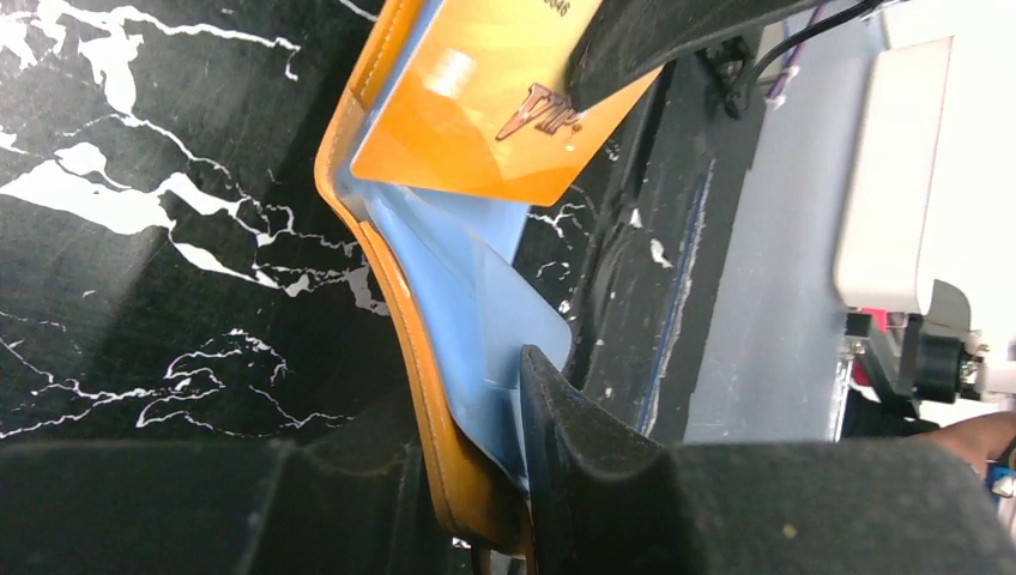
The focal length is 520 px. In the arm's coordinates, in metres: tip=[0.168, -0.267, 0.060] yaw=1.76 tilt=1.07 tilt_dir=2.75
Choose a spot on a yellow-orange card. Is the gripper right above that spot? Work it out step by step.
Yellow-orange card: at (477, 132)
Going straight down, the gripper lands at: (396, 336)
Error right in the image ≈ -0.020 m (measured in the arm's xy plane; from this camera angle, the point appears right of the landing spot)
Error up in the image ≈ 0.057 m
Image right, in the arm's axes = (cos(yaw), sin(yaw)) = (cos(1.76), sin(1.76)) = (-0.188, 0.982)
Image up, in the arm's axes = (-sin(yaw), cos(yaw)) = (-0.982, -0.188)
Move = error right × image right + error up × image up = -0.020 × (-0.188, 0.982) + 0.057 × (-0.982, -0.188) = (-0.052, -0.030) m
Goal = tip + move = (0.168, -0.267) + (-0.052, -0.030) = (0.116, -0.297) m
Distance to move = √((-0.052)² + (-0.030)²) = 0.060 m
Lined up (within 0.02 m)? 0.060 ≥ 0.02, so no
